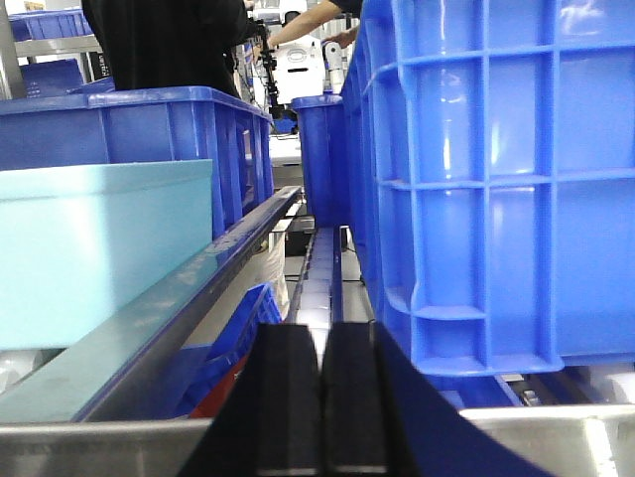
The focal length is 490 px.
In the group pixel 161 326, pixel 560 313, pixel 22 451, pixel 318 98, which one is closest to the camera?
pixel 22 451

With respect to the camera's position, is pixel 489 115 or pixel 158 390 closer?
pixel 489 115

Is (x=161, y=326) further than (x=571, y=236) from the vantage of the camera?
Yes

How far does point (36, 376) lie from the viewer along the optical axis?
0.748 ft

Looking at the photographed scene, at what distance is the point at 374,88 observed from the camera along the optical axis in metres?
0.242

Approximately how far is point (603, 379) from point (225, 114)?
0.477 meters

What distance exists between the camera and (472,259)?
0.740 ft

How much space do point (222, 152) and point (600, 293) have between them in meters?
0.436

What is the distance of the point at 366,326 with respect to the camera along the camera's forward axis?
0.111 meters

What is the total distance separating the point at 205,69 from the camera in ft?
4.086

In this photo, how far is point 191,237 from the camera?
1.475 ft

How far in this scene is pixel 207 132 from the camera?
0.546m

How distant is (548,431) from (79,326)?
0.828 ft

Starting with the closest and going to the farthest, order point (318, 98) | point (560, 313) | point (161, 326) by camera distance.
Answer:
point (560, 313), point (161, 326), point (318, 98)

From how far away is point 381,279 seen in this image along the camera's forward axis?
10.84 inches

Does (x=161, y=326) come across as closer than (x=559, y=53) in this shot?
No

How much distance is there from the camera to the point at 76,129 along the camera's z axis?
52.3 centimetres

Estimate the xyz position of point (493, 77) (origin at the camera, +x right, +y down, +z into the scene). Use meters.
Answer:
(0.075, -0.062, 0.209)

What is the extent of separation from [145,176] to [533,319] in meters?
0.260

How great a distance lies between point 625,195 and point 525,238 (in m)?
0.045

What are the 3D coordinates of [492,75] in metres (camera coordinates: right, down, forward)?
(0.075, -0.062, 0.209)

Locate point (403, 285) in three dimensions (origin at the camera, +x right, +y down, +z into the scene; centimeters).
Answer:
(4.4, 3.2, 25.1)

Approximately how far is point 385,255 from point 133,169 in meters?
0.178
